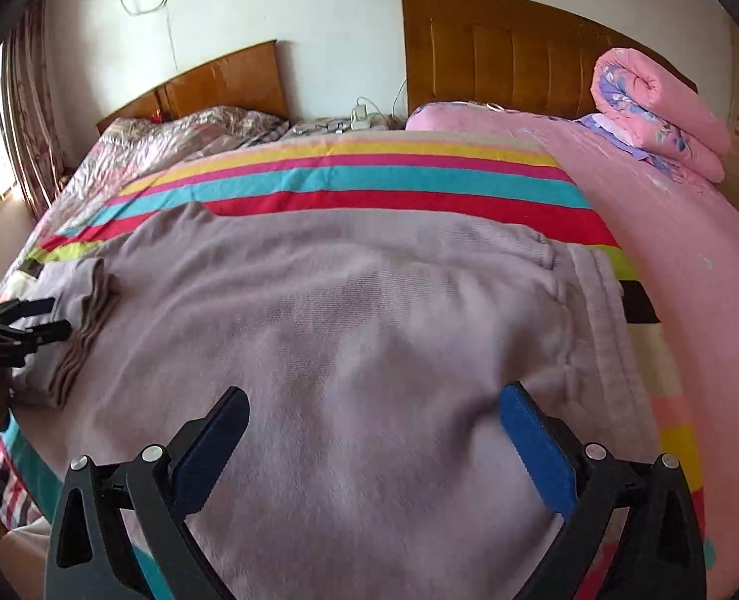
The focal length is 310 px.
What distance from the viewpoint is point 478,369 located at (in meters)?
0.12

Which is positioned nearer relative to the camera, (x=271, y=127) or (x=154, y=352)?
(x=154, y=352)

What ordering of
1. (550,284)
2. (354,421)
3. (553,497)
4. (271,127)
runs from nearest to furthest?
(553,497), (354,421), (550,284), (271,127)

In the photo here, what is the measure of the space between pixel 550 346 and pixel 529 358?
0.051 feet

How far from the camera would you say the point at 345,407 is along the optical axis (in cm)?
12.7

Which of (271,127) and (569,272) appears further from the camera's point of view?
(271,127)

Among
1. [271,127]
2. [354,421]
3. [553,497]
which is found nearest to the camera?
[553,497]

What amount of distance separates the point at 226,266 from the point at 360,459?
0.17 metres

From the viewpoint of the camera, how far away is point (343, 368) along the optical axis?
0.14 meters

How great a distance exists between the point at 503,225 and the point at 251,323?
0.17 metres

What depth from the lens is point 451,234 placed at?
189 mm

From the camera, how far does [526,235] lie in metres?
0.18

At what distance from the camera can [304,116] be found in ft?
4.58

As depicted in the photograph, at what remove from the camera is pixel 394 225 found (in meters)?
0.20

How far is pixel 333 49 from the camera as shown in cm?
110.5

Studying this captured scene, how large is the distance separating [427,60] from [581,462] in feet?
4.79

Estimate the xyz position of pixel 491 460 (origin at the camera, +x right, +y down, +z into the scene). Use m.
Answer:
(0.047, 0.062, 0.100)

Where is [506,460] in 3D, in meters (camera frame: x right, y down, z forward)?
(0.052, 0.062, 0.097)

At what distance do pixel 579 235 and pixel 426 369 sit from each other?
0.695ft

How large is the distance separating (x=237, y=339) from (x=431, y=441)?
115 millimetres

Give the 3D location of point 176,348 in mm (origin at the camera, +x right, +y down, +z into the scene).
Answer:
(-120, 30, 161)

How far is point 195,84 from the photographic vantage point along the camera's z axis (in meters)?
1.18

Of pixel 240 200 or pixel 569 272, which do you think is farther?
pixel 240 200
